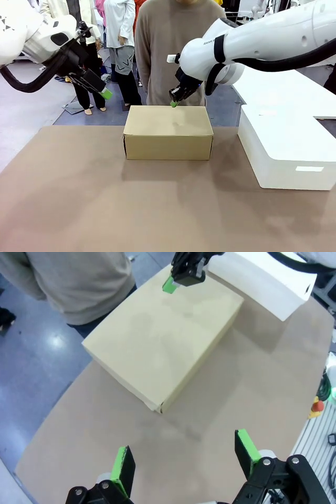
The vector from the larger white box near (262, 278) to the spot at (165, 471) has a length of 62.0 cm.
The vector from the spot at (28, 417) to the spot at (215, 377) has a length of 152.5 cm.
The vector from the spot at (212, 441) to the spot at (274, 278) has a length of 50.2 cm.
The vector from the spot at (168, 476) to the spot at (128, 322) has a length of 37.1 cm.
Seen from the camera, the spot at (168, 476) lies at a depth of 42.4 cm.
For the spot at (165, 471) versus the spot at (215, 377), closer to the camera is the spot at (165, 471).
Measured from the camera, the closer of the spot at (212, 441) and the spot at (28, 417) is the spot at (212, 441).
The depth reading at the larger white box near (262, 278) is 47.3 cm.
